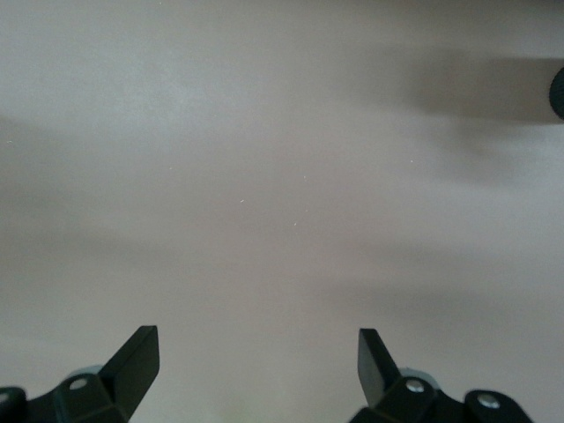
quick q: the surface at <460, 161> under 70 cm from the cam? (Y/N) Y
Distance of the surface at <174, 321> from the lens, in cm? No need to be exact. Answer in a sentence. The distance between the lens and the surface at <174, 321> is 61 cm.
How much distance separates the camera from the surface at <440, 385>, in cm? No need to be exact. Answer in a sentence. The surface at <440, 385> appears at a camera distance of 61 cm.
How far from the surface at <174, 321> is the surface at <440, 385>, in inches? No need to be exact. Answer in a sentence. The actual distance between the surface at <440, 385> and the surface at <174, 321> is close to 19 in.
